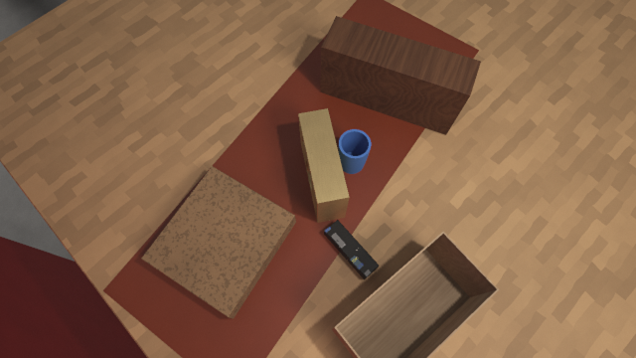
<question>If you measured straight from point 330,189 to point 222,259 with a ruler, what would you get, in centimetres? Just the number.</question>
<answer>15</answer>
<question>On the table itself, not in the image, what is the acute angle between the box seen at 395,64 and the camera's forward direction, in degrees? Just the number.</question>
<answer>68</answer>
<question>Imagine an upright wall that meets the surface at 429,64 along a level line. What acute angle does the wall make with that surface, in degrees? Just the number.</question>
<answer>90</answer>
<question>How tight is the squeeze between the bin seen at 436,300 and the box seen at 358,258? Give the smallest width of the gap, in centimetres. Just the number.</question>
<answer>2</answer>
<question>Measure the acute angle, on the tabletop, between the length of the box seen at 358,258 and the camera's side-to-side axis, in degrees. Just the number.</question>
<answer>49</answer>
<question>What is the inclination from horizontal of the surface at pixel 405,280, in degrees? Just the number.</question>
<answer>0</answer>
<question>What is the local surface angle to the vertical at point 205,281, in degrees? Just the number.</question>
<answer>90</answer>
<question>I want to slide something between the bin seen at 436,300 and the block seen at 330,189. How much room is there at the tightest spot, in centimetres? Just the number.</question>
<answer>9</answer>
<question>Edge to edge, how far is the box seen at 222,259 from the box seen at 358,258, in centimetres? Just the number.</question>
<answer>4</answer>
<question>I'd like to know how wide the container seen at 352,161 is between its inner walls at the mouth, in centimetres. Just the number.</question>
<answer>3</answer>
